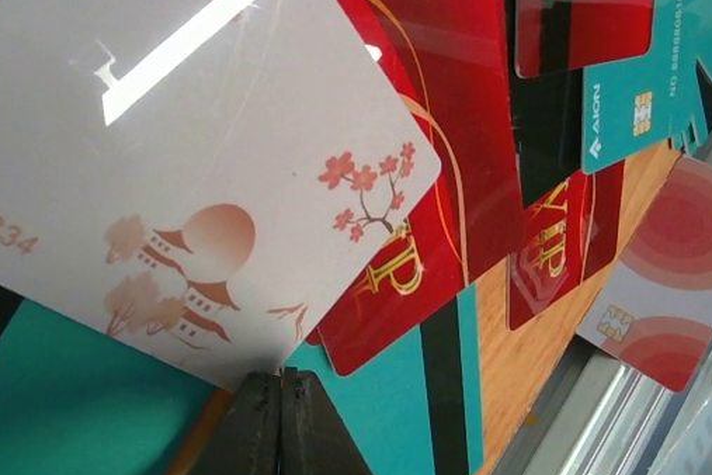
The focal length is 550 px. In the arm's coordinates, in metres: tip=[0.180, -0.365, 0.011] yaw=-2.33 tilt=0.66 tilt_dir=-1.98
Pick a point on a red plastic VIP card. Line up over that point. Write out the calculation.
Red plastic VIP card: at (572, 224)
Going straight down, the gripper lands at: (273, 396)
Offset right in the image ≈ 0.096 m
Offset up in the image ≈ 0.017 m
Image right, in the arm's axes = (cos(yaw), sin(yaw)) = (cos(-2.33), sin(-2.33)) = (-0.688, -0.725)
Image up, in the arm's axes = (-sin(yaw), cos(yaw)) = (0.725, -0.688)
Move = offset right × image right + offset up × image up = 0.096 × (-0.688, -0.725) + 0.017 × (0.725, -0.688) = (-0.054, -0.081) m
New position = tip + move = (0.180, -0.365) + (-0.054, -0.081) = (0.126, -0.446) m
Length of the move = √((-0.054)² + (-0.081)²) = 0.097 m
Lined up already (within 0.02 m)? 0.097 ≥ 0.02, so no
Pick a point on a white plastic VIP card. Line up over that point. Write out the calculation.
White plastic VIP card: at (107, 94)
Going straight down, the gripper lands at: (273, 396)
Offset right in the image ≈ -0.027 m
Offset up in the image ≈ 0.053 m
Image right, in the arm's axes = (cos(yaw), sin(yaw)) = (cos(-2.33), sin(-2.33)) = (-0.688, -0.725)
Image up, in the arm's axes = (-sin(yaw), cos(yaw)) = (0.725, -0.688)
Move = offset right × image right + offset up × image up = -0.027 × (-0.688, -0.725) + 0.053 × (0.725, -0.688) = (0.057, -0.017) m
New position = tip + move = (0.180, -0.365) + (0.057, -0.017) = (0.237, -0.382) m
Length of the move = √(0.057² + (-0.017)²) = 0.059 m
Lined up already (within 0.02 m)? 0.059 ≥ 0.02, so no
